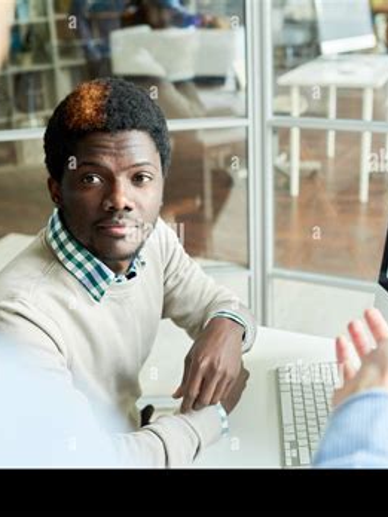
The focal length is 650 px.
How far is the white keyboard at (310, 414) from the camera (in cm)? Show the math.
Edges: (301, 363), (307, 467)
Real size ≈ 15.0 cm
Apparent size = √((307 - 301)² + (467 - 363)²) = 104 px
Depth = focal length × real size / apparent size = 650 × 15.0 / 104 = 93.8 cm
